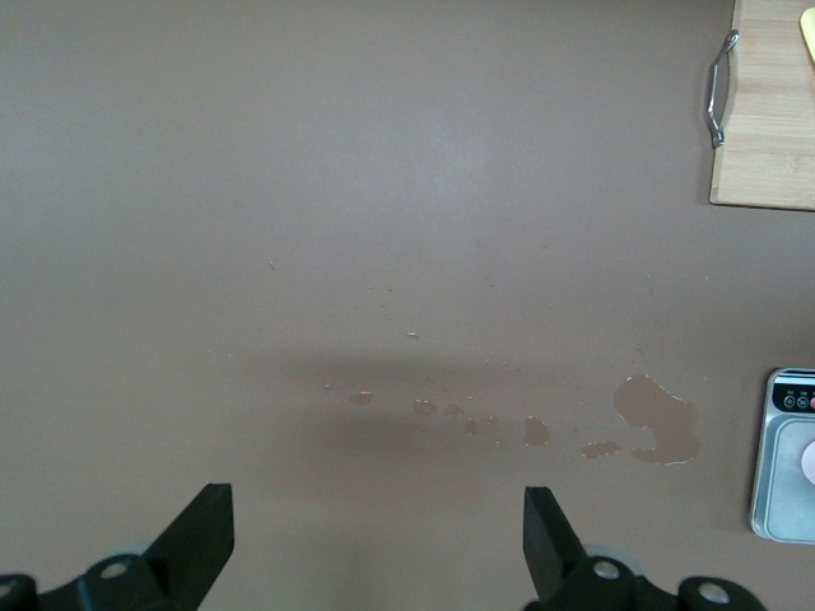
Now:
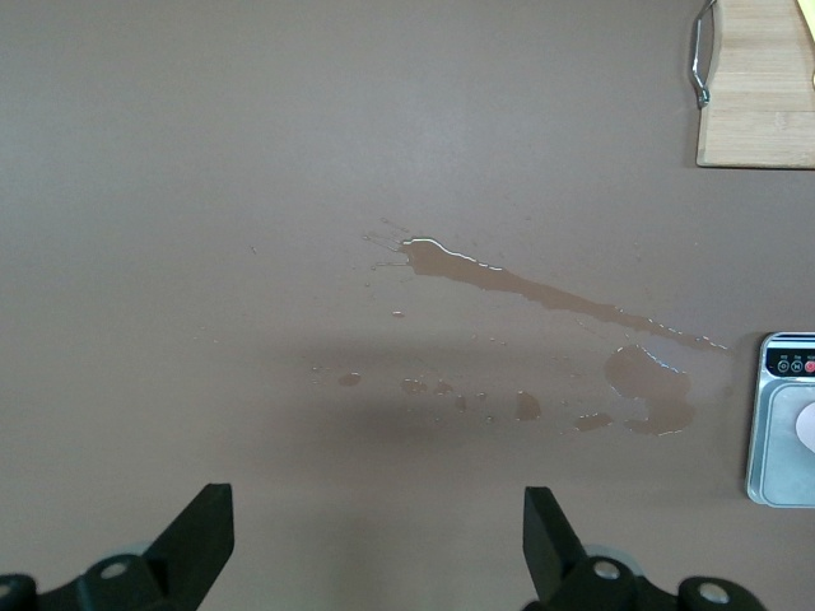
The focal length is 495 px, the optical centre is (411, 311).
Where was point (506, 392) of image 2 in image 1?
[516, 417]
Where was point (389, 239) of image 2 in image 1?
[407, 262]
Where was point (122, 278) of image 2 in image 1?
[141, 288]
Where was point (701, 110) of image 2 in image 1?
[715, 150]
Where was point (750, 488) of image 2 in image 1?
[755, 521]
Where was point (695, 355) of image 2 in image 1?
[703, 387]
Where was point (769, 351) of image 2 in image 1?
[776, 387]
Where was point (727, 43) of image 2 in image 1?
[742, 88]
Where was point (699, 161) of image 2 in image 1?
[712, 198]
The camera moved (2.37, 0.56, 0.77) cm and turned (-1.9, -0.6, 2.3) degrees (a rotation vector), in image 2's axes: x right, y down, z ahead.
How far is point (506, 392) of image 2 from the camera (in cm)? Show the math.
Match in image 1: (516, 417)
Lens distortion: small
Corrected for the turn = (516, 417) rotated by (1.9, 0.6, -2.3) degrees = (525, 396)
Parallax in x = 525 - 506 = 19 px
Pixels from centre = 525 - 411 = 114 px
Depth = (focal length × move right - pixels from centre × move ahead) / parallax = (495 × 2.37 - 114 × 0.77) / 19 = (1173.15 - 87.78) / 19 = 1085.37 / 19 = 57.1 cm
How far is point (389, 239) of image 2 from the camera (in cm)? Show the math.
Match in image 1: (407, 262)
Lens distortion: small
Corrected for the turn = (407, 262) rotated by (1.9, 0.6, -2.3) degrees = (410, 245)
Parallax in x = 410 - 389 = 21 px
Pixels from centre = 410 - 411 = -1 px
Depth = (focal length × move right - pixels from centre × move ahead) / parallax = (495 × 2.37 - (-1) × 0.77) / 21 = (1173.15 - (-0.77)) / 21 = 1173.92 / 21 = 55.9 cm
